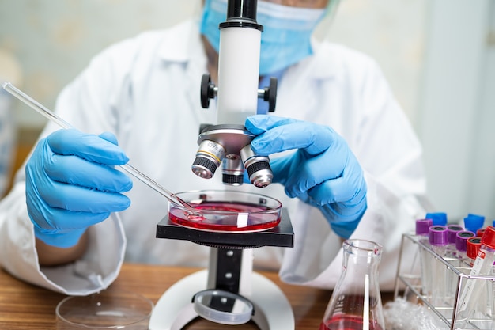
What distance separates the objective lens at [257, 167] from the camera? 51.0 centimetres
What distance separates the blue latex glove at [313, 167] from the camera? 59.1 centimetres
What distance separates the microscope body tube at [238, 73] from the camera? 53.8 centimetres
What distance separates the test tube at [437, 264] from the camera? 56.8 centimetres
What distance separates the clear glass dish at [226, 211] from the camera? 53.0 centimetres
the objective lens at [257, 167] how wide 1.9 centimetres
